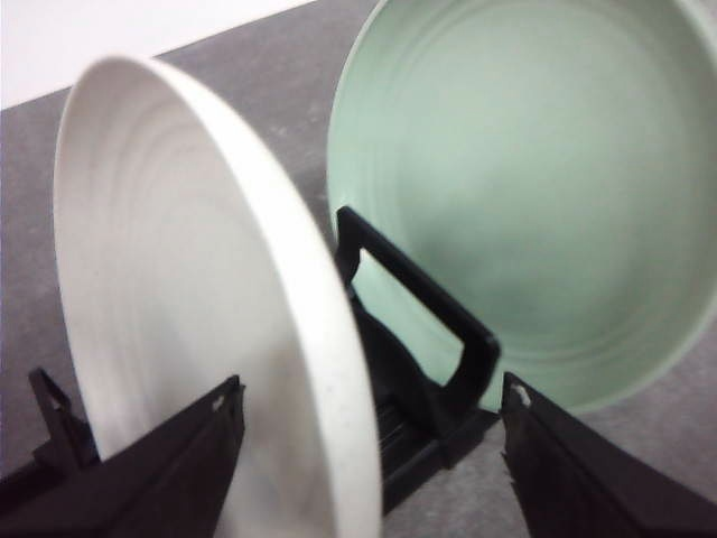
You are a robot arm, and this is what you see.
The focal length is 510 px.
Input: Depth check: which is nearer the camera, point (x=461, y=272) or point (x=281, y=101)?
A: point (x=281, y=101)
B: point (x=461, y=272)
Output: B: point (x=461, y=272)
Input: Depth check: which is nearer the camera, point (x=202, y=480) or point (x=490, y=276)?
A: point (x=202, y=480)
B: point (x=490, y=276)
Output: A: point (x=202, y=480)
Input: Depth check: which is nearer the camera, point (x=305, y=374) or point (x=500, y=38)?
A: point (x=500, y=38)
B: point (x=305, y=374)
Output: B: point (x=305, y=374)
Input: Please report the distance between the lens and point (x=318, y=55).
A: 87.2 cm
B: 50.9 cm
Output: B: 50.9 cm
